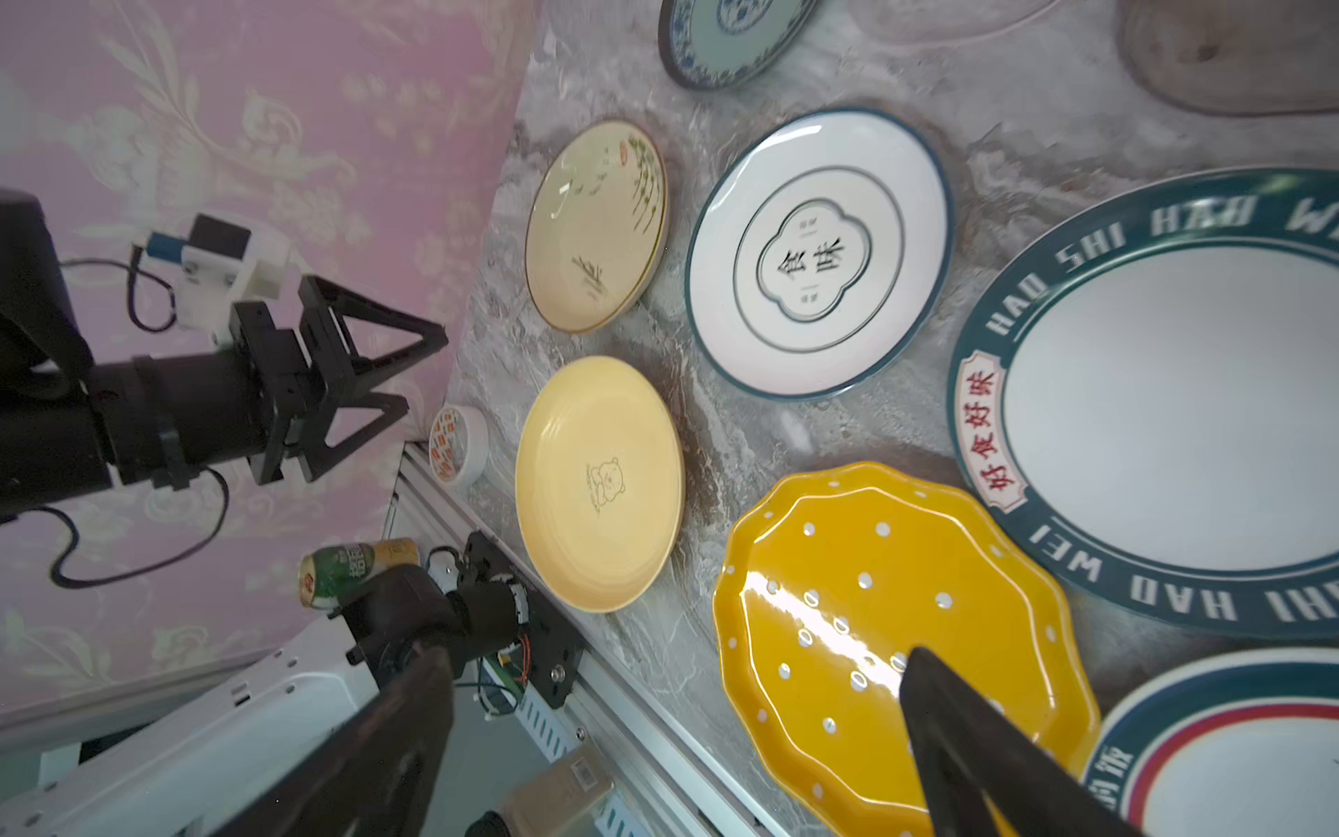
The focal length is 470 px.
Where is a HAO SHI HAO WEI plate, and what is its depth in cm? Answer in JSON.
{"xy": [1146, 393], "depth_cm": 21.7}
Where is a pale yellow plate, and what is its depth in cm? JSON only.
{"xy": [597, 457], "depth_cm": 43.4}
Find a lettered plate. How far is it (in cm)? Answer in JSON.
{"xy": [1215, 751], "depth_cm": 20.0}
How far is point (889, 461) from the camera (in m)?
0.288
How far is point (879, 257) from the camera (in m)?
0.292
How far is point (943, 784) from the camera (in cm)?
8.2
